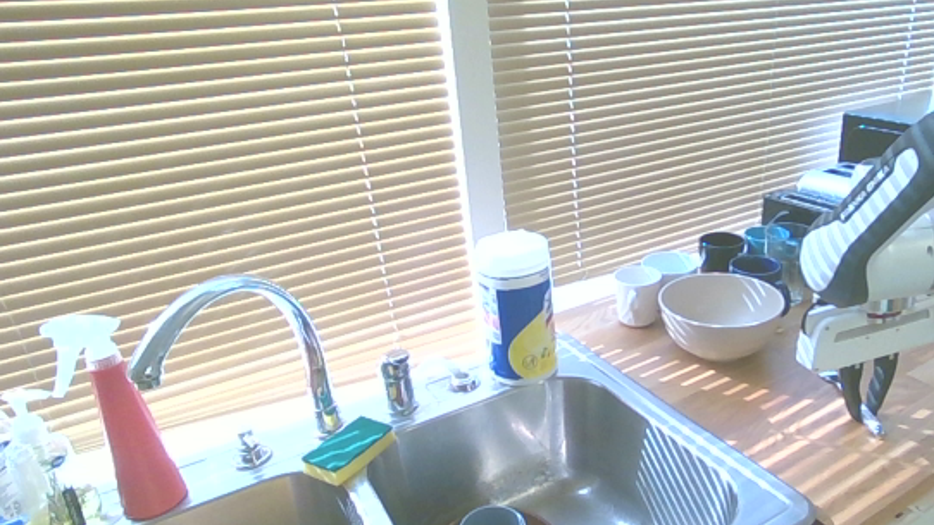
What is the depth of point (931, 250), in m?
0.665
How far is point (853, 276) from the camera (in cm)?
66.0
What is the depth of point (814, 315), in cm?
81.1
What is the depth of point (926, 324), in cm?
84.9
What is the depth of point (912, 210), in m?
0.573
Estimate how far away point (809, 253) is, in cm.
69.9
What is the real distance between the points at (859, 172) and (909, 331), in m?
0.226
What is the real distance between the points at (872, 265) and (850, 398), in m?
0.286
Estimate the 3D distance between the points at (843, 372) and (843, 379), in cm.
1.2
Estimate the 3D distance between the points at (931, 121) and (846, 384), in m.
0.428
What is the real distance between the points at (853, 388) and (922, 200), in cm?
37.4
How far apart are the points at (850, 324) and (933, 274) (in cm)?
15.5
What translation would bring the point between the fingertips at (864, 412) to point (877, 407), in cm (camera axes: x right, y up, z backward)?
1.7, 0.7, 0.3
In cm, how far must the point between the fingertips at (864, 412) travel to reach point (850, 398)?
4.6
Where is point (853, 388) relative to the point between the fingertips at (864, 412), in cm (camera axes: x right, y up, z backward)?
-3.0, 3.8, 3.7
